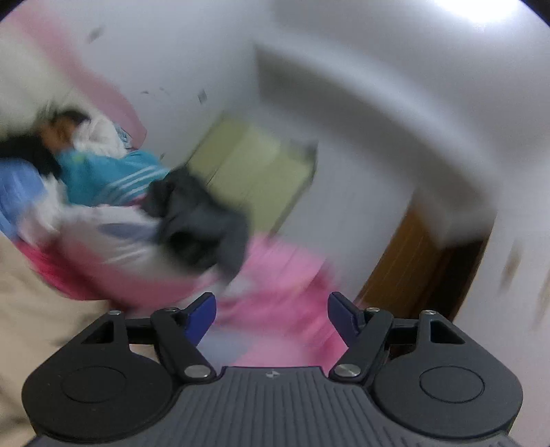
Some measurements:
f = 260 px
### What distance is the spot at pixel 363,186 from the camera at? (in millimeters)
2584 mm

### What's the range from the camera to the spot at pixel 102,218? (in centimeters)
42.7 cm

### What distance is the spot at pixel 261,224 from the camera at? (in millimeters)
2260 mm

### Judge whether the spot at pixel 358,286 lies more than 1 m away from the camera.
yep

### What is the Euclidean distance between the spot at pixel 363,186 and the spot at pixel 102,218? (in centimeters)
256.5 cm

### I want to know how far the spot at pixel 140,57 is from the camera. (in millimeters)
1122 mm

